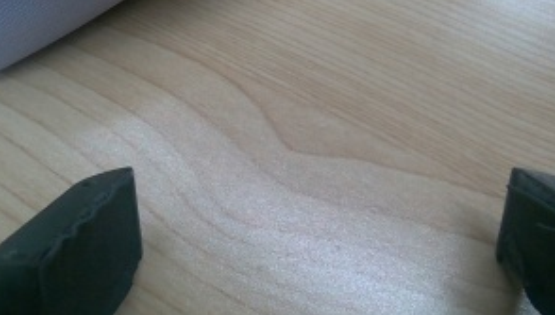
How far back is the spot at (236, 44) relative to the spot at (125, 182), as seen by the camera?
I'd say 5.4 centimetres.

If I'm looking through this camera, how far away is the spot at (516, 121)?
Roughly 11.6 centimetres.

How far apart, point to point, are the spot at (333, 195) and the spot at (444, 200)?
Close to 2.9 centimetres.

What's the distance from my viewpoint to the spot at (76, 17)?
The camera is 11.8 centimetres from the spot at (76, 17).

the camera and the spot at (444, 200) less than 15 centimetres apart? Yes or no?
yes

